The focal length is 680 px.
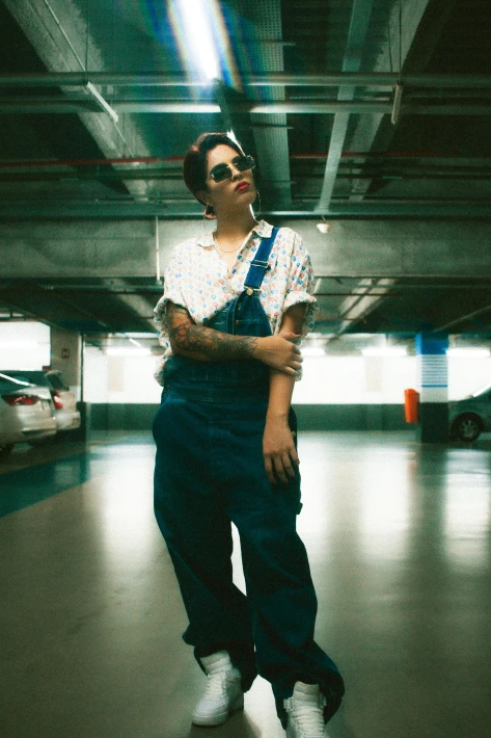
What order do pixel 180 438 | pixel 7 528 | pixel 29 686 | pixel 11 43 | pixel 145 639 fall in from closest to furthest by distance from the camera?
pixel 180 438, pixel 29 686, pixel 145 639, pixel 7 528, pixel 11 43

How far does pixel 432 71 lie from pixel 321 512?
420 cm

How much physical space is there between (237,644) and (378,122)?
18.9 feet

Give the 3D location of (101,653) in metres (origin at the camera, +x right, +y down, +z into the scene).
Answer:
(-0.51, 1.01, 2.41)

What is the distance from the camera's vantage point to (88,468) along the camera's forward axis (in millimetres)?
9396

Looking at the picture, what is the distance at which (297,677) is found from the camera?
1690 mm

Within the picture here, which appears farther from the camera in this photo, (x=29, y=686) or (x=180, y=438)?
(x=29, y=686)

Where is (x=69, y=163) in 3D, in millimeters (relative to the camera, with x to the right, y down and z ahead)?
(-1862, -2162, 7125)

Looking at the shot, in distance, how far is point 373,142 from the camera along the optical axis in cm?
702

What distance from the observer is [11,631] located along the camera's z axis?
2628 millimetres

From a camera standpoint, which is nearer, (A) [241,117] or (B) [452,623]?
(B) [452,623]

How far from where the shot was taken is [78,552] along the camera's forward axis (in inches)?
159

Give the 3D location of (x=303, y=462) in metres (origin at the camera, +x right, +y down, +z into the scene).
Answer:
(0.89, 1.43, 10.41)

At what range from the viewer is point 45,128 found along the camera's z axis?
719cm

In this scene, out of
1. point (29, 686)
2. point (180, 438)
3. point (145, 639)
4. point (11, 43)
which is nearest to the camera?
point (180, 438)

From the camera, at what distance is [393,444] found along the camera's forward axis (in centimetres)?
1607

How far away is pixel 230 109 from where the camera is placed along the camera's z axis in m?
5.44

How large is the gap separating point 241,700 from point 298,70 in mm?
5499

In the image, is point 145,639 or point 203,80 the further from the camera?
point 203,80

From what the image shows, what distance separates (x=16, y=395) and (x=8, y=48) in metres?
5.24

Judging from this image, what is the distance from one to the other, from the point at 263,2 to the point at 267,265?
3.05 metres

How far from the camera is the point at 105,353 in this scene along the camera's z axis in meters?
25.3

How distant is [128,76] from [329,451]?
9.66 meters
